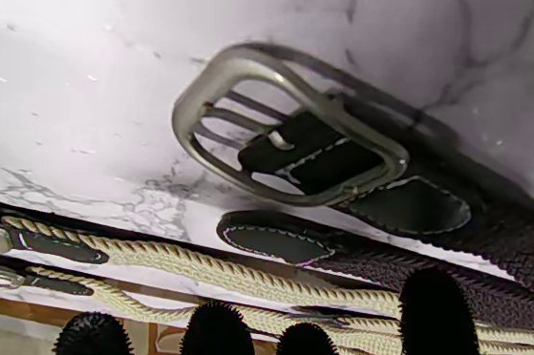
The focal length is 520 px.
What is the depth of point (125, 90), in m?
0.106
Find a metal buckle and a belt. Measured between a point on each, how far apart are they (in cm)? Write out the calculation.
Metal buckle: at (242, 63), depth ≈ 9.4 cm
Belt: at (356, 163), depth ≈ 12.0 cm
Difference across the image ≈ 2.6 cm
Depth difference = 12.0 - 9.4 = 2.6 cm
Distance = sqrt(difference across the image^2 + depth difference^2) = sqrt(2.6^2 + 2.6^2) = 3.7 cm
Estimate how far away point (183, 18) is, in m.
0.085
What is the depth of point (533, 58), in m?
0.087
